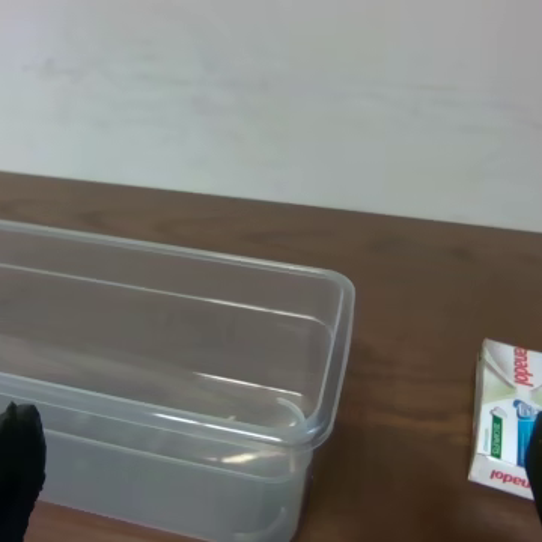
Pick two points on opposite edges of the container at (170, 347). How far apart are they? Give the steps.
True size ≈ 15.8 cm
Edges: (46, 500), (88, 234)
Apparent size = √((88 − 46)² + (500 − 234)²) = 269 px
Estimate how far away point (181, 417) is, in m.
0.196
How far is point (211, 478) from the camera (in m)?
0.213
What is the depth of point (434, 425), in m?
0.324
